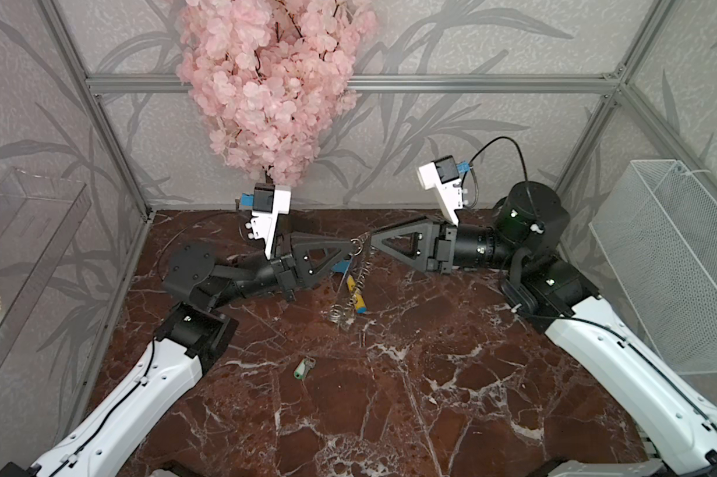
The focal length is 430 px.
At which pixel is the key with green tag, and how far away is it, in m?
(306, 365), 0.929 m
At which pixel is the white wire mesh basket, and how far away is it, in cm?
(681, 297), 79.2 cm
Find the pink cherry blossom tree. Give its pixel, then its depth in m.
(268, 71), 0.763 m
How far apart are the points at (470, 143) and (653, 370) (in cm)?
78.7
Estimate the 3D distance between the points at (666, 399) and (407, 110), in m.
0.79
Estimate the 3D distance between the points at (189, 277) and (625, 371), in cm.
47.8
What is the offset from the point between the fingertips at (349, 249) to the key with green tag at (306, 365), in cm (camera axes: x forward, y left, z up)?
35.5, 7.8, -25.5
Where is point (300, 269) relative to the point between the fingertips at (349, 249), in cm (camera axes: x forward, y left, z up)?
-1.6, 6.5, -2.6
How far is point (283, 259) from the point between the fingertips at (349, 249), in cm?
9.8
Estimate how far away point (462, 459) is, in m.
0.81
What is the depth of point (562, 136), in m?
1.10
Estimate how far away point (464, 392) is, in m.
0.89
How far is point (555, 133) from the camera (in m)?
1.09
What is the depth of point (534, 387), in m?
0.90
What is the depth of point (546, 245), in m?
0.50
